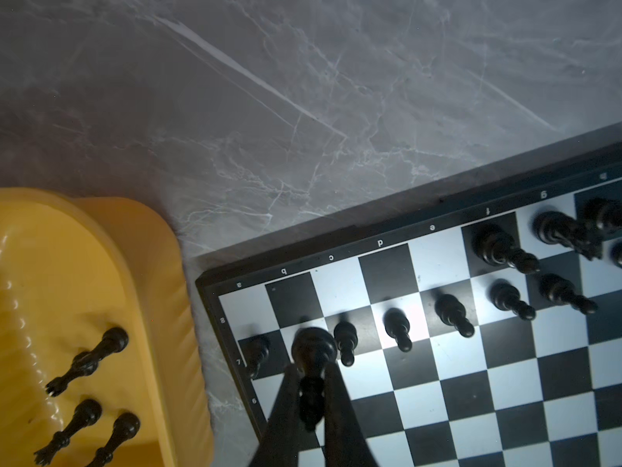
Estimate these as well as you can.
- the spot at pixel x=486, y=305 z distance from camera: 166 millimeters
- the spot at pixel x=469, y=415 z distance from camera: 184 millimeters
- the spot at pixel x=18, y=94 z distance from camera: 174 millimeters
